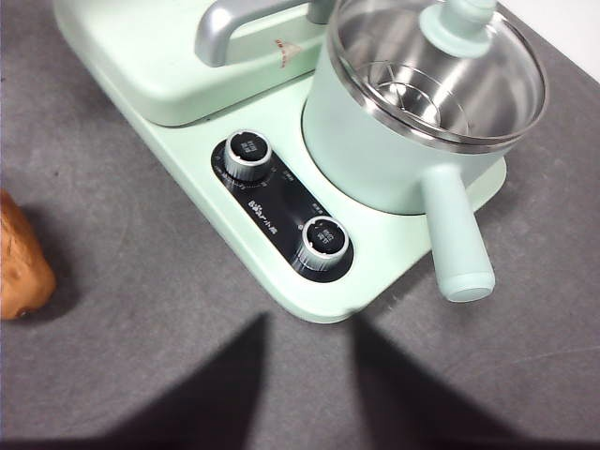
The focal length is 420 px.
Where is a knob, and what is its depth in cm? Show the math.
Pixel: (248, 152)
Endpoints: (247, 130), (247, 180)
Size in the image = 180 - 130 = 50 px
Real size ~ 3.6 cm
Depth = focal length * real size / size in the image = 420 * 3.6 / 50 = 30.2 cm
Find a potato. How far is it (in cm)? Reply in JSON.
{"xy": [28, 288], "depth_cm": 26.2}
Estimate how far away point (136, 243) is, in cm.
32.9
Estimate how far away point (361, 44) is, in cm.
33.0
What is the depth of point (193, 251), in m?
0.34
